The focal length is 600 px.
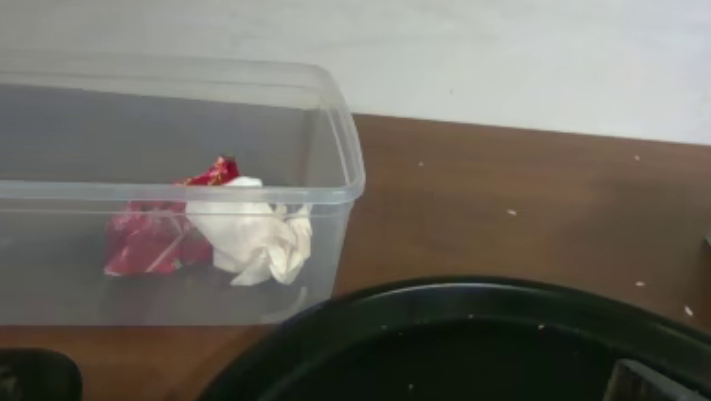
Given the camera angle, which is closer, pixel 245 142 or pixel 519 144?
pixel 245 142

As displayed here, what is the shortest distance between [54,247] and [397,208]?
263 mm

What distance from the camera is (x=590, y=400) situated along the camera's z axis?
1.071ft

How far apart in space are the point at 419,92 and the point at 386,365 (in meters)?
0.356

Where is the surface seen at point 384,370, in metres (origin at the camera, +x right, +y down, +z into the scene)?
(0.015, 0.091, 0.323)

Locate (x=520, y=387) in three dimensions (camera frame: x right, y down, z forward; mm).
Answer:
(88, 100, 327)

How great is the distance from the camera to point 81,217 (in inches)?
10.57

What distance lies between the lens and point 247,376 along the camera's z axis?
0.287 meters

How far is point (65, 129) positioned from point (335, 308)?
9.87 inches

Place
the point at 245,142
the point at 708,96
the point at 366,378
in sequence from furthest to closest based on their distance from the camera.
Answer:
the point at 708,96, the point at 245,142, the point at 366,378

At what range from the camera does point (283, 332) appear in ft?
1.018

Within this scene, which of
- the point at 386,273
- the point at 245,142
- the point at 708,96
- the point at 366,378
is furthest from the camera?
the point at 708,96

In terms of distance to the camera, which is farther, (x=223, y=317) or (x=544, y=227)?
(x=544, y=227)

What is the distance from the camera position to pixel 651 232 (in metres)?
0.489

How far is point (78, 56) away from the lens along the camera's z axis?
0.412m

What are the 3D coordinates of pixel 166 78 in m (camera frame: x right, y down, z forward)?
(-0.137, -0.088, 0.421)

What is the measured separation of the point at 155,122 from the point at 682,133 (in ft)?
1.792

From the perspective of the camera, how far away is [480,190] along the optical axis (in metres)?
0.514

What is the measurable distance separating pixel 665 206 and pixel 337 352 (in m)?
0.351

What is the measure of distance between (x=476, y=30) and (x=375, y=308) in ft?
1.155

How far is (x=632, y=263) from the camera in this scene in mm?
448

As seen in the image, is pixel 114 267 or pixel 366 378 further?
pixel 366 378

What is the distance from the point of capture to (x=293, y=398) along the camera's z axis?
0.300 meters
